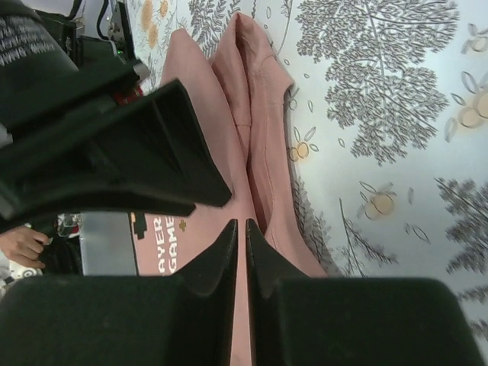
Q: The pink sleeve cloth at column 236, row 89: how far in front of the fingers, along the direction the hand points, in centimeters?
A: Approximately 11.5 cm.
